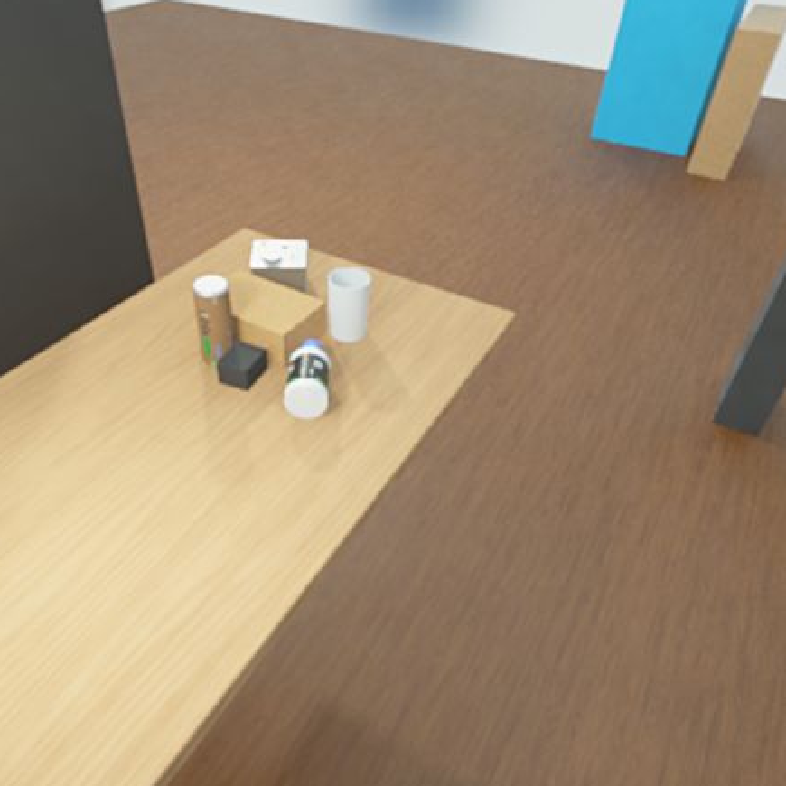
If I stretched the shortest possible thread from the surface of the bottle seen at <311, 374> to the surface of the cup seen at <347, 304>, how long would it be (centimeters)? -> 7 centimeters
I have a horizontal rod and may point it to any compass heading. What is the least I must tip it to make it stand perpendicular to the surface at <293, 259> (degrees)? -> 88 degrees
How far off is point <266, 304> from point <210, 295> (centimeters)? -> 13 centimeters
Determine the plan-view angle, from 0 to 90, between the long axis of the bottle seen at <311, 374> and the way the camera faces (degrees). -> 4 degrees
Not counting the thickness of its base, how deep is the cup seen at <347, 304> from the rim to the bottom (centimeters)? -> 10 centimeters
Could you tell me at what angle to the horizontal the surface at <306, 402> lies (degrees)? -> 90 degrees
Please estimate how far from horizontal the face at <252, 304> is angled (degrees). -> 0 degrees
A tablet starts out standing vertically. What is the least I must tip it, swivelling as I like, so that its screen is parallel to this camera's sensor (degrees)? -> 39 degrees
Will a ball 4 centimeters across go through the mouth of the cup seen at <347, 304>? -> yes
